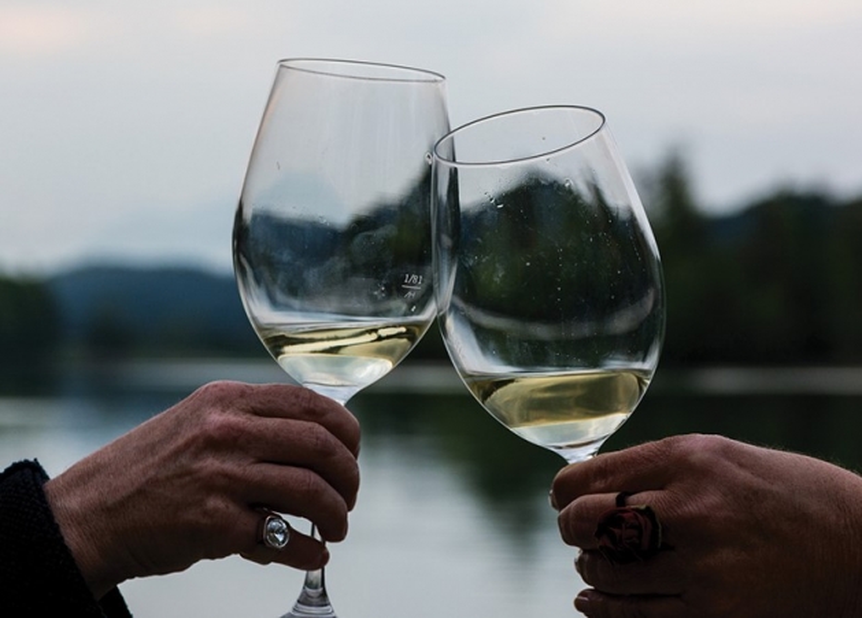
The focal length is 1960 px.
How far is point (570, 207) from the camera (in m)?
0.735
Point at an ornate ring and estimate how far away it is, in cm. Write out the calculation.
Position in the image: (628, 532)
Opposite edges: (599, 547), (658, 518)
Size in the image = √((658 - 599)² + (547 - 518)²) = 66 px
True size ≈ 2.5 cm
Depth = focal length × true size / size in the image = 1960 × 2.5 / 66 = 74.2 cm
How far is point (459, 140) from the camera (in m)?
0.768
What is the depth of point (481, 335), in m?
0.739
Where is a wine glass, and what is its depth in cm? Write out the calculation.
Position in the image: (547, 276)
Opposite edges: (514, 111), (580, 459)
Size in the image = √((580 - 514)² + (459 - 111)²) = 354 px
True size ≈ 13.3 cm
Depth = focal length × true size / size in the image = 1960 × 13.3 / 354 = 73.6 cm
